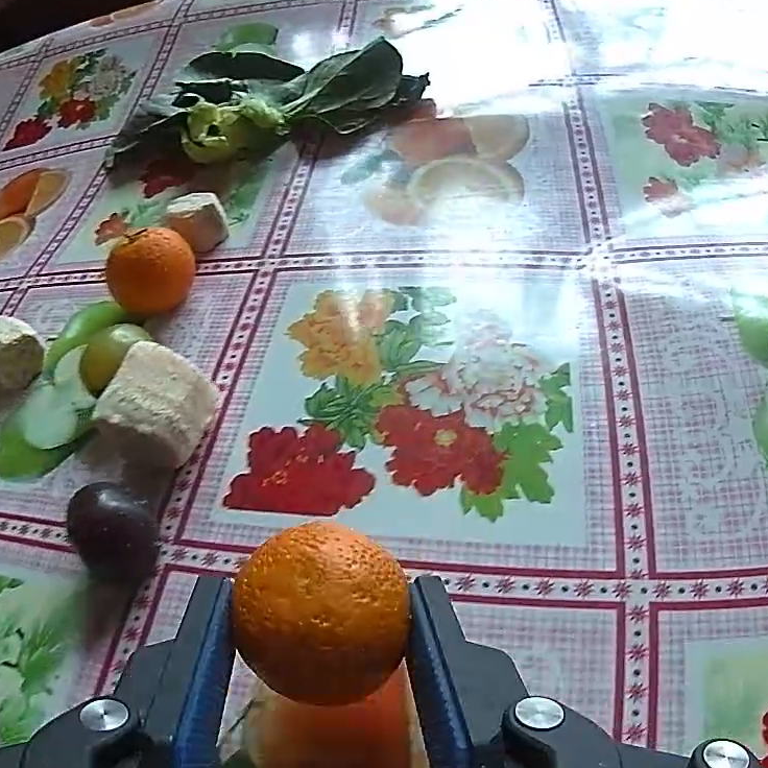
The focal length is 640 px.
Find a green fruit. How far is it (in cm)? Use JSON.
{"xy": [103, 352], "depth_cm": 19.7}
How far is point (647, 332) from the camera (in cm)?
17.8
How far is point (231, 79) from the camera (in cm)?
30.5
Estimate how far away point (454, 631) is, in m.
0.096
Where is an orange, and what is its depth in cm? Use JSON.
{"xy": [318, 592], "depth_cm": 10.3}
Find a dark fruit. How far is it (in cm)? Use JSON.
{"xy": [110, 526], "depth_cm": 15.5}
